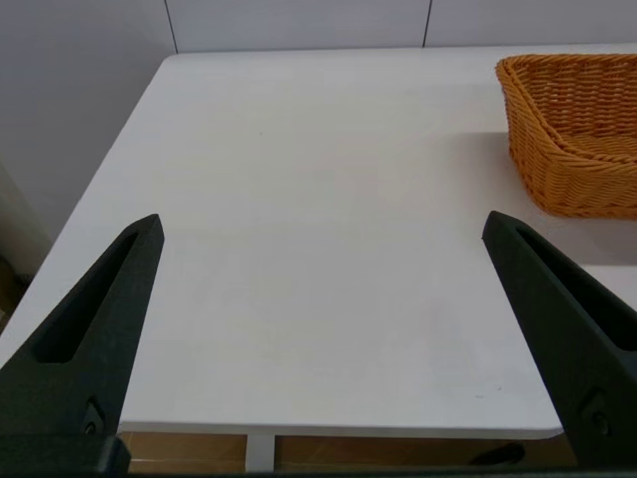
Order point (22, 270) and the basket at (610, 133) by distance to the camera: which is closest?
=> The basket at (610, 133).
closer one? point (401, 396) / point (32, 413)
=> Point (32, 413).
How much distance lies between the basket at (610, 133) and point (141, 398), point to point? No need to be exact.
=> 21 inches.
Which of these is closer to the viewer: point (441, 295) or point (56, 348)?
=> Point (56, 348).
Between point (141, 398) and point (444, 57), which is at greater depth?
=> Point (444, 57).
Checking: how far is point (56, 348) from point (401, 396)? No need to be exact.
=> 10 inches.
